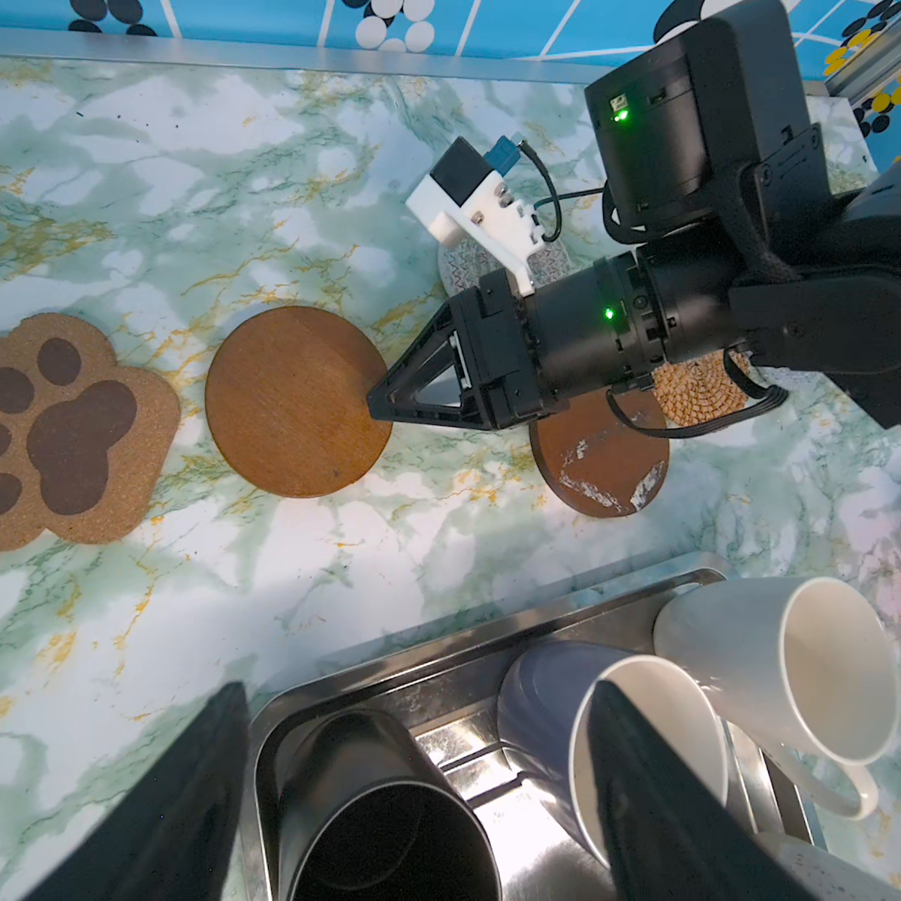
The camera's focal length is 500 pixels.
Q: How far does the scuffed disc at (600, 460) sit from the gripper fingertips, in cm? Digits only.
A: 28.7
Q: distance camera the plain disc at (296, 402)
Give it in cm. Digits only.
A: 29.7
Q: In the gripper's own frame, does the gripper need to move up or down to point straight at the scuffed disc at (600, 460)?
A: down
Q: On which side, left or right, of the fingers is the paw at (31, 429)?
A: left
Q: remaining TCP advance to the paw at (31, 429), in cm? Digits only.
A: 16.9
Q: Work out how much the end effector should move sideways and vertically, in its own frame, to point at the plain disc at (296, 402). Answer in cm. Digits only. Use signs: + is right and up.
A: [-6.7, -3.7]
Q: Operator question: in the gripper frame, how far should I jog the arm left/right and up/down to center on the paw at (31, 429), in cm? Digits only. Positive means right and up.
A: [-19.5, -3.2]
